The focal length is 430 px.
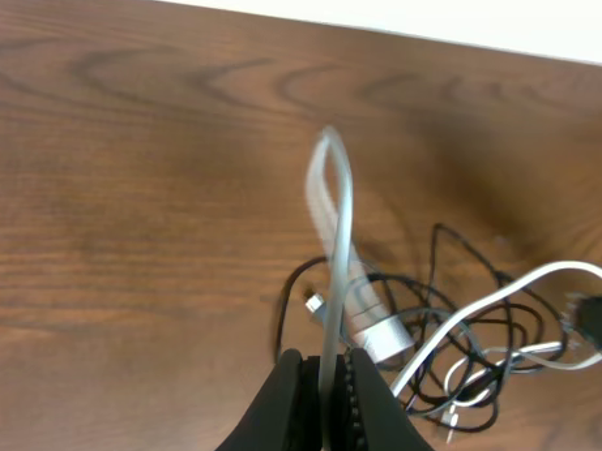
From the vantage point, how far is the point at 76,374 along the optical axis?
34.3 cm

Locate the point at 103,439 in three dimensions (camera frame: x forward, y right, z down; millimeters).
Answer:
(335, -152, 166)

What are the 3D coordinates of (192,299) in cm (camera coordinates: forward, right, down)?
(38.8, -9.7, 6.6)

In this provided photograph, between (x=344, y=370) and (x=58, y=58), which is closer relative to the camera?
(x=344, y=370)

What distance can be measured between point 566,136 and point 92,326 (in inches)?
27.14

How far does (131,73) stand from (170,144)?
0.086 metres

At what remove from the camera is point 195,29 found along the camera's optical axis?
1.577 ft

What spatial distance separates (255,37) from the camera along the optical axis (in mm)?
504

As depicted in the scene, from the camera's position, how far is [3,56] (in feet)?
1.325

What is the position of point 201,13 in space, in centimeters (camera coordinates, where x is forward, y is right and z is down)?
(49.0, -11.3, -24.3)

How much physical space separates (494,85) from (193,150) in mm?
460

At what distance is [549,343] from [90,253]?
0.514m

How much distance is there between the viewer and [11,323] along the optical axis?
340mm

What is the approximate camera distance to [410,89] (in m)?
0.560

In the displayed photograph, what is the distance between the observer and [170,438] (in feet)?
1.144

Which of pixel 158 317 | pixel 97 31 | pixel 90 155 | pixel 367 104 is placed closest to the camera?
pixel 158 317

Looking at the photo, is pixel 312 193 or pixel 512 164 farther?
pixel 512 164

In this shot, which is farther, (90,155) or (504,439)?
(504,439)

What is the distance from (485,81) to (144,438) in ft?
2.029

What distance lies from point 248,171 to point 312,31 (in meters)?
0.221

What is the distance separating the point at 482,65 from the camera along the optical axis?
624 millimetres

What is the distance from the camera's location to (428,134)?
54.5 centimetres

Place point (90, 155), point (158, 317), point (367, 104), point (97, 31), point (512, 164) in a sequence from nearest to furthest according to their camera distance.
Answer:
point (158, 317)
point (90, 155)
point (97, 31)
point (367, 104)
point (512, 164)
